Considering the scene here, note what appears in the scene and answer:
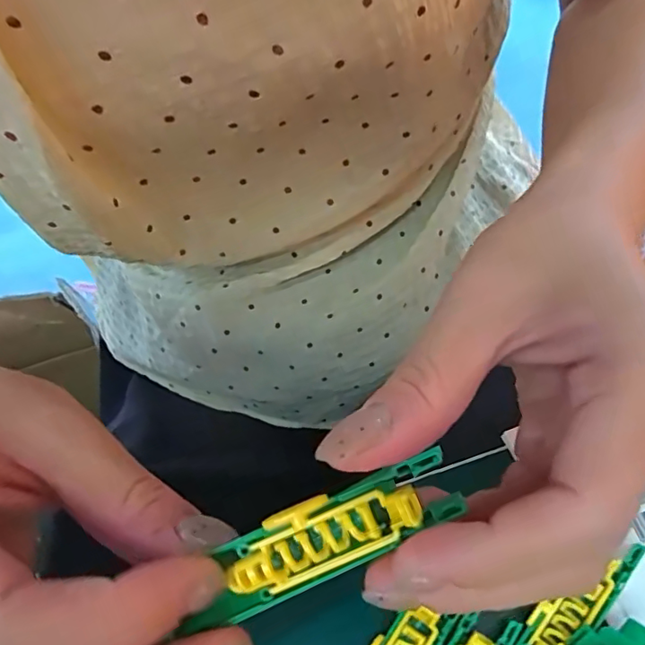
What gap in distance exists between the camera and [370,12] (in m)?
0.184

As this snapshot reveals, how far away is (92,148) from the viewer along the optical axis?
0.216 meters

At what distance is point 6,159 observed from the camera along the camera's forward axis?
0.198 metres

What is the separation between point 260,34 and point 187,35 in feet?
0.071

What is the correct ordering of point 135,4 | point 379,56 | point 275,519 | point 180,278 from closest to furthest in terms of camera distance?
1. point 275,519
2. point 135,4
3. point 379,56
4. point 180,278

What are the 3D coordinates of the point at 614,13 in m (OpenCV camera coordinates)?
(0.125, -0.126, 0.228)

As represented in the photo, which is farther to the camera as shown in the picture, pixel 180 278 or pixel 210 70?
pixel 180 278

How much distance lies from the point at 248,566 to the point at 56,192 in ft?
0.491

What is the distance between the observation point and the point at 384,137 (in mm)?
261

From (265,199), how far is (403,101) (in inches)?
3.14

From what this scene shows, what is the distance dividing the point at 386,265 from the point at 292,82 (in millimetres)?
133

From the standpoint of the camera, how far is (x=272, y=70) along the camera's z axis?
0.645ft

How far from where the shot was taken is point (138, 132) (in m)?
0.214

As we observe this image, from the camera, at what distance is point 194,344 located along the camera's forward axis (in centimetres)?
34.2

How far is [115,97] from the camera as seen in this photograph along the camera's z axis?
0.653 feet

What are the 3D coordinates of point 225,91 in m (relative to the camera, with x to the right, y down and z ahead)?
(-0.029, -0.074, 0.202)

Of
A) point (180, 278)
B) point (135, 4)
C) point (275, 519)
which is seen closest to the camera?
point (275, 519)

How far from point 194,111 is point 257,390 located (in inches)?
7.04

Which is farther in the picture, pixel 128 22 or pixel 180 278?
pixel 180 278

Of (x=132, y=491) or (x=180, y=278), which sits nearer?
(x=132, y=491)

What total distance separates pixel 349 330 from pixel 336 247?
0.047 m

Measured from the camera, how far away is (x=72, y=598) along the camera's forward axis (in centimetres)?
10.2

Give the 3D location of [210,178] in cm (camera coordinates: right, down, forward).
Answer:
(-4.5, -5.9, 26.0)
